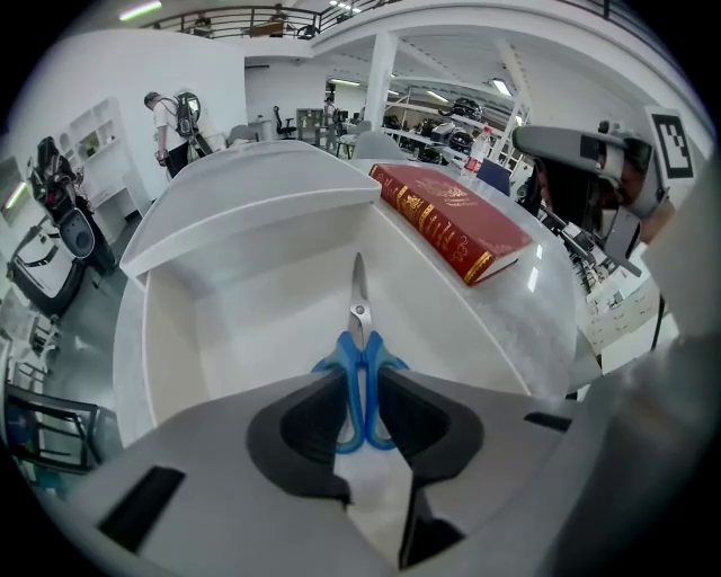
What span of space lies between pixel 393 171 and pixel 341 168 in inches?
6.60

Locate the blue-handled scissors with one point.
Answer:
(358, 313)

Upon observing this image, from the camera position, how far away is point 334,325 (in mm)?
102

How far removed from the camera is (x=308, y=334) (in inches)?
3.88

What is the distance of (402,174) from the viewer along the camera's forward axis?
0.270 metres

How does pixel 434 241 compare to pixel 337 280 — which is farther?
pixel 434 241

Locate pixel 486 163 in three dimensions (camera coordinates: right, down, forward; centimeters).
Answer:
(101.1, -98.9, 100.0)

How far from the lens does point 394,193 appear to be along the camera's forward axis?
0.830 ft

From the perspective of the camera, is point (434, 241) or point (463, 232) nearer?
point (463, 232)

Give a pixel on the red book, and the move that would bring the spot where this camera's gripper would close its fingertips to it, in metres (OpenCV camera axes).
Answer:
(451, 220), offset (0.103, -0.135, 0.076)

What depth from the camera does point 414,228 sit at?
241 millimetres

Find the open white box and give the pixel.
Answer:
[224,328]

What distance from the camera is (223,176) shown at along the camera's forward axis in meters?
0.131

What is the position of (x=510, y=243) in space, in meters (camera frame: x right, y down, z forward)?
(0.197, -0.056, 0.176)

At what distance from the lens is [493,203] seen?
444 mm

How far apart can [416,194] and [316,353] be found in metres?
0.240

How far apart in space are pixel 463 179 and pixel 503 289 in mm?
603

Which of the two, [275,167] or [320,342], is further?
[275,167]

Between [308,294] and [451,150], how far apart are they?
2.483 m

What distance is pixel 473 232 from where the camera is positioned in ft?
0.578
